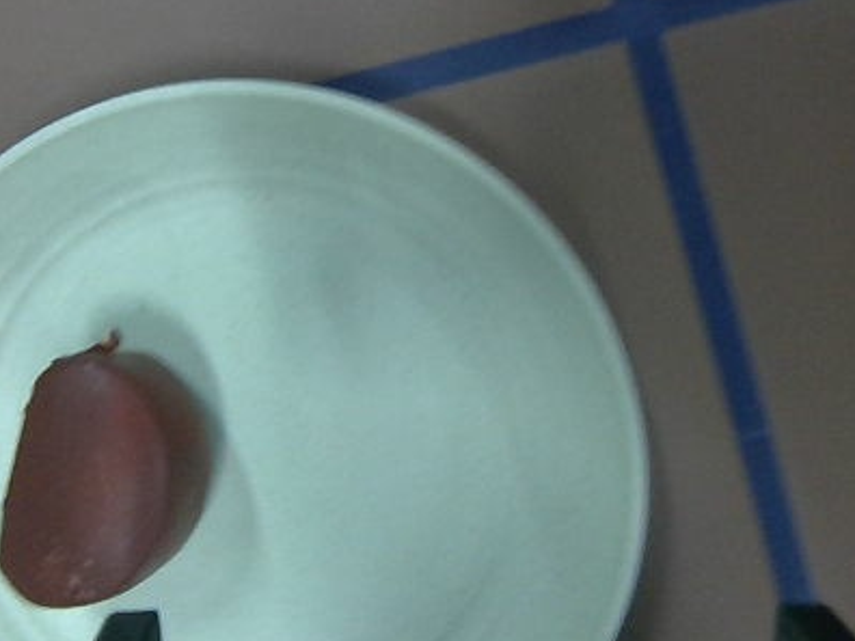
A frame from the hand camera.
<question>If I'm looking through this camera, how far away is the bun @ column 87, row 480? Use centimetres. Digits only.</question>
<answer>23</answer>
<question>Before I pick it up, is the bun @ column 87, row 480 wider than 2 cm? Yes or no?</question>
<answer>Yes.</answer>
